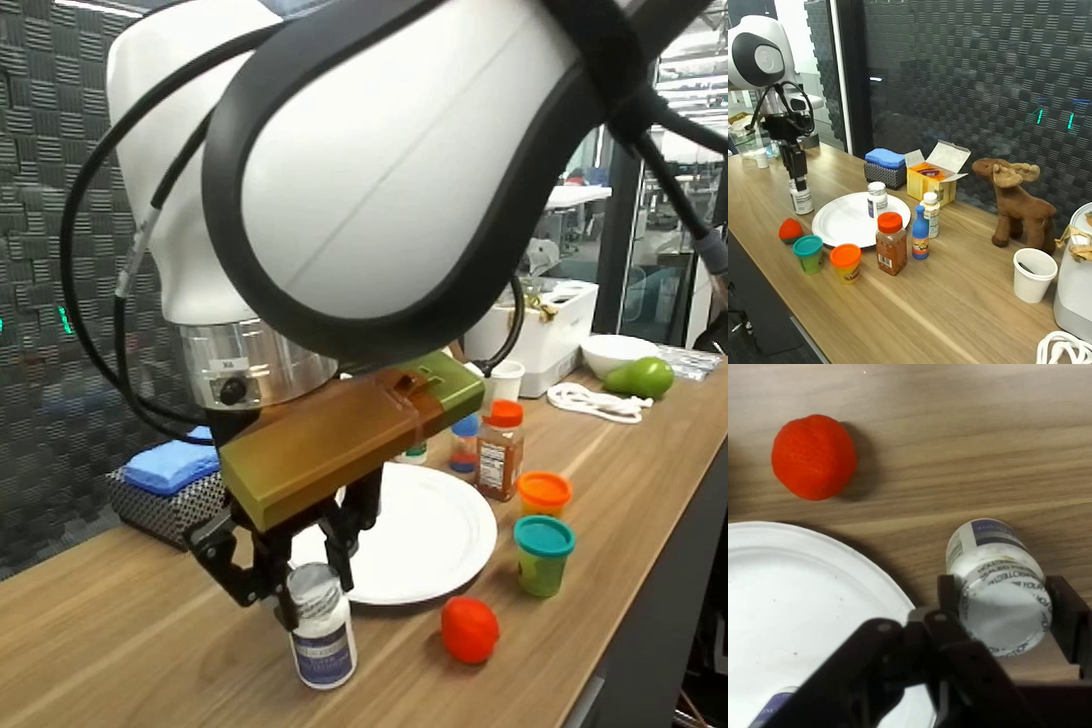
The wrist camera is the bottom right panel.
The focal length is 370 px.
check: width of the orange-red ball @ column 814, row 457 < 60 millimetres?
yes
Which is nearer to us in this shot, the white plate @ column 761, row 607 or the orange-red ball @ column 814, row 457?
orange-red ball
